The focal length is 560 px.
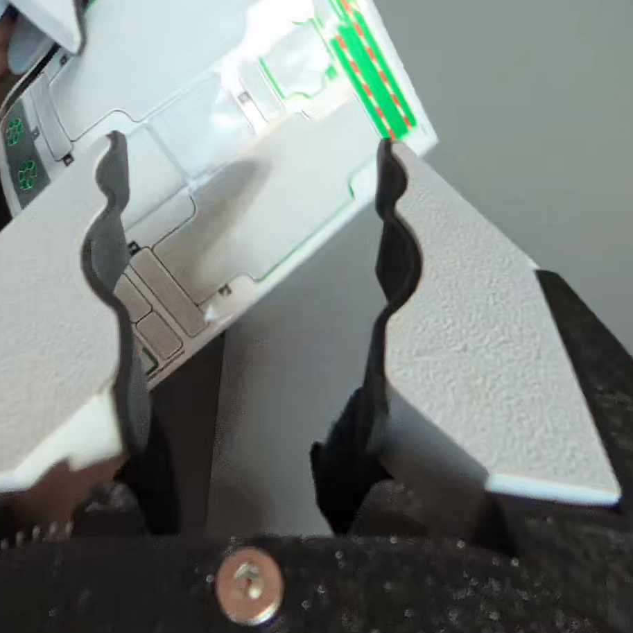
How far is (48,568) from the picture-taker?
5.4 centimetres

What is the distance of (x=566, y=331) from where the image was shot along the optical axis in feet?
0.283

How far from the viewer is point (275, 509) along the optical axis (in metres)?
0.178

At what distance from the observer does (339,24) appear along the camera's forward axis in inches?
5.97

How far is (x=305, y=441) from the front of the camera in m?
0.184

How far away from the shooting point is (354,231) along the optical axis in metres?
0.206

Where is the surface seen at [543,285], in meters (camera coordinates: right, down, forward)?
(0.035, -0.006, 0.092)

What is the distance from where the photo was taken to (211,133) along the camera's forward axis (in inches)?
6.09

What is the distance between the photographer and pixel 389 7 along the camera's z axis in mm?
241

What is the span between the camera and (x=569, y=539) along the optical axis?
0.066 m
